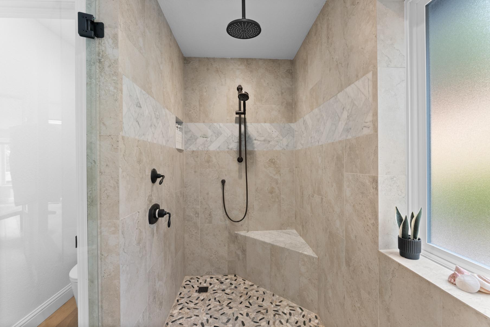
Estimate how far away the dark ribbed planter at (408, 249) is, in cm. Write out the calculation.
Edge pixels: (397, 247), (421, 247)
Real size ≈ 10.8 cm
Size in the image = 421 − 397 = 24 px
Focal length ≈ 220 px
Distance from the camera = focal length × real size ÷ size in the image = 220 × 10.8 ÷ 24 = 99.0 cm
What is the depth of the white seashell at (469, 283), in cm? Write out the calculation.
Edge pixels: (455, 283), (479, 283)
Real size ≈ 8.4 cm
Size in the image = 479 − 455 = 24 px
Distance from the camera = focal length × real size ÷ size in the image = 220 × 8.4 ÷ 24 = 77.0 cm
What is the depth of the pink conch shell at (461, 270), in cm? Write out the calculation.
Edge pixels: (455, 266), (469, 273)
Real size ≈ 5.9 cm
Size in the image = √((469 − 455)² + (273 − 266)²) = 16 px
Distance from the camera = focal length × real size ÷ size in the image = 220 × 5.9 ÷ 16 = 81.1 cm
